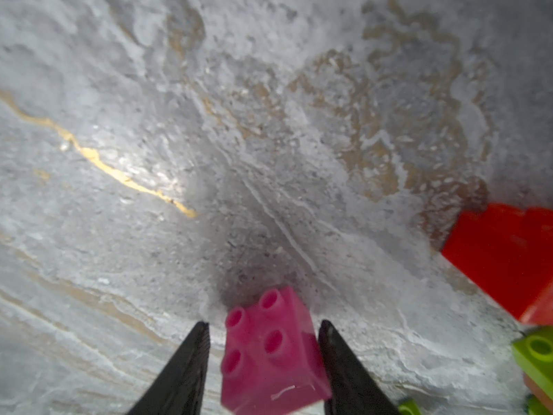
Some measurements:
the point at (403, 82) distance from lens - 6.9 cm
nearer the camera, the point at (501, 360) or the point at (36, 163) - The point at (36, 163)
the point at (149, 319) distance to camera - 9.7 cm
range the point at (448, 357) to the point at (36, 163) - 19.5 cm
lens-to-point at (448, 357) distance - 12.9 cm
